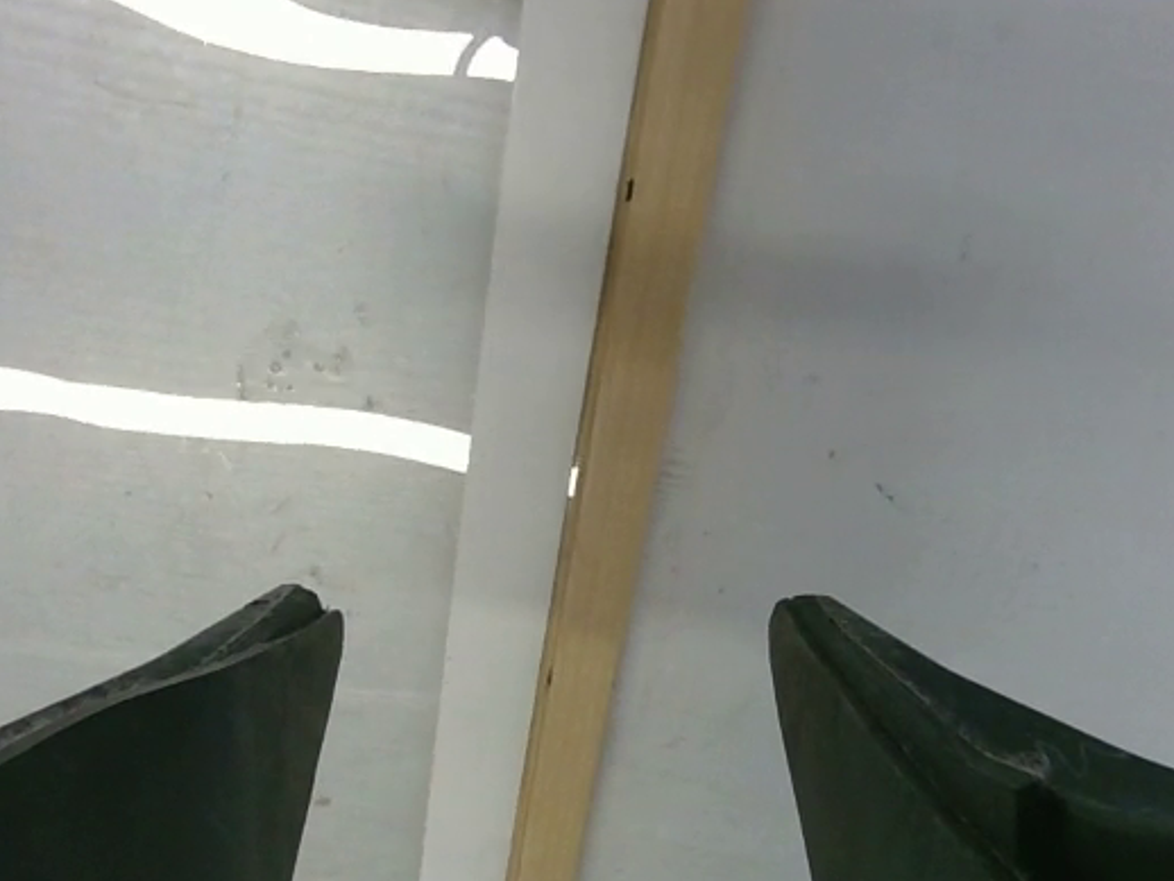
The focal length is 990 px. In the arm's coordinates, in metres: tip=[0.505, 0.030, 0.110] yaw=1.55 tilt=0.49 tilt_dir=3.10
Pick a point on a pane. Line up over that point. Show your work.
Pane: at (57, 193)
Spot straight below the gripper: (549, 412)
Error right in the picture ≈ -0.108 m
Error up in the picture ≈ 0.051 m
Picture right, in the arm's axes = (cos(yaw), sin(yaw)) = (cos(1.55), sin(1.55)) = (0.021, 1.000)
Picture up, in the arm's axes = (-sin(yaw), cos(yaw)) = (-1.000, 0.021)
Move = error right × picture right + error up × picture up = -0.108 × (0.021, 1.000) + 0.051 × (-1.000, 0.021) = (-0.053, -0.107) m
Goal = tip + move = (0.505, 0.030) + (-0.053, -0.107) = (0.452, -0.077) m
Length of the move = √((-0.053)² + (-0.107)²) = 0.119 m
Lined up before the move (within 0.02 m)? 0.119 ≥ 0.02, so no
